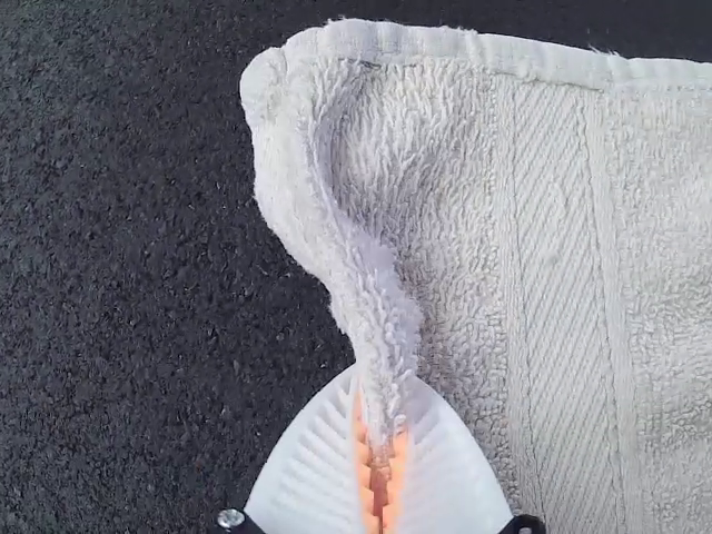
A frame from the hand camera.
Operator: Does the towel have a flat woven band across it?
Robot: Yes, with diagonal ribbing.
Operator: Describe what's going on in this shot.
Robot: A gripper with white ribbed fingers and orange inner pads is pinching the edge of a whitish terry towel. The towel is bunched into a fold where it's held, and the rest lies off to the right on a dark, textured surface.
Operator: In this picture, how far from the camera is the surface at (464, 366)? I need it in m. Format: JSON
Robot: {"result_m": 0.116}
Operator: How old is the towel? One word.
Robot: Unknown
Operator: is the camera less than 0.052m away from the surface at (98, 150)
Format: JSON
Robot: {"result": false}
